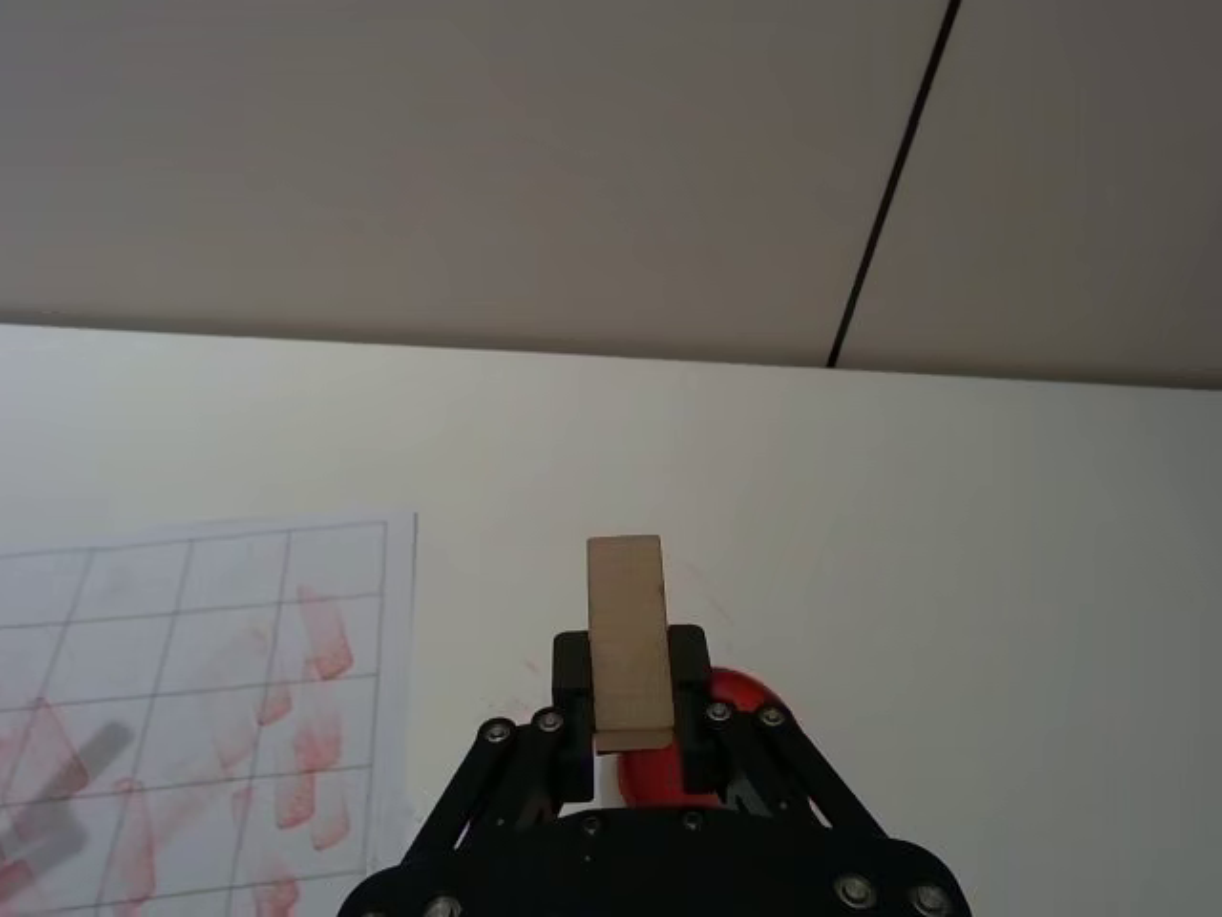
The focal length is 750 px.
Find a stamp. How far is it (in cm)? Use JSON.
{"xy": [627, 640], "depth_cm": 17.0}
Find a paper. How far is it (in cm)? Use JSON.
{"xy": [191, 631], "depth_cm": 29.1}
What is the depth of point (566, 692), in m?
0.159
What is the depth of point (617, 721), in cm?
16.1
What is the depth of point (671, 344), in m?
0.398
